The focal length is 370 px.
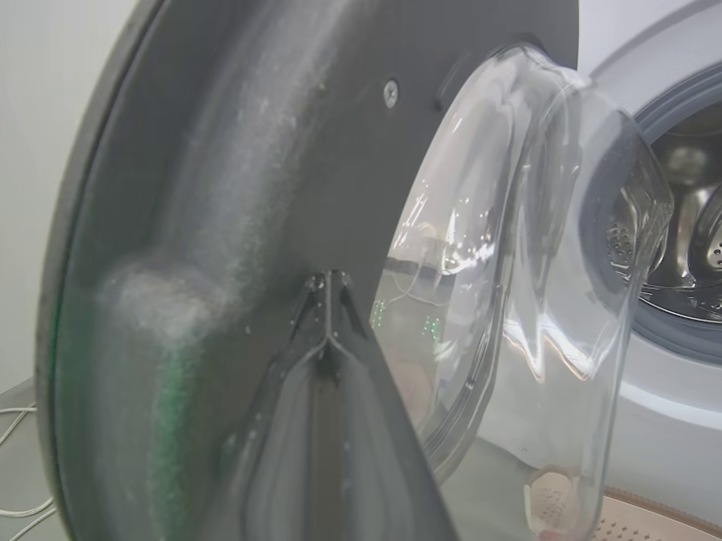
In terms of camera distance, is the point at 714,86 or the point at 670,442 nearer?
the point at 714,86

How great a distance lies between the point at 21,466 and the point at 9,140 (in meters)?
0.629

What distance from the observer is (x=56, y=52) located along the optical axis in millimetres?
566

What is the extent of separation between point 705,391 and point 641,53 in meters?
0.406

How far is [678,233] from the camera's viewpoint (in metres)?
0.733

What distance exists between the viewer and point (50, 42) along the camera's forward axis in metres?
0.553

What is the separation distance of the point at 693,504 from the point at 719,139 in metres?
0.589

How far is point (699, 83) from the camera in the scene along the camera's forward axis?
0.362 meters

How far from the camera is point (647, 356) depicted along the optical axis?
1.601 ft

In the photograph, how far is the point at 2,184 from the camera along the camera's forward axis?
594 millimetres

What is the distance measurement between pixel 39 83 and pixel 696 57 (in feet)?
2.987

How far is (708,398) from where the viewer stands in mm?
470

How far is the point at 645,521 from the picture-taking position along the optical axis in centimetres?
47.4

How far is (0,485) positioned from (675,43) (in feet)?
3.968

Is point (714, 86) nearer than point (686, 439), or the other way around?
point (714, 86)

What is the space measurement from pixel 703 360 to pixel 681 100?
30.5 centimetres

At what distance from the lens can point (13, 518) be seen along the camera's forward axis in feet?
1.905

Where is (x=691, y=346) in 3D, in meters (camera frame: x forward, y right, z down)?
(0.461, 0.399, 0.092)

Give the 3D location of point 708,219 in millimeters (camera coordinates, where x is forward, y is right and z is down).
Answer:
(702, 643, -96)

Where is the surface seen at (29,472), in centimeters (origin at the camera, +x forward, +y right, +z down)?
(66.4, -64.6, 39.9)
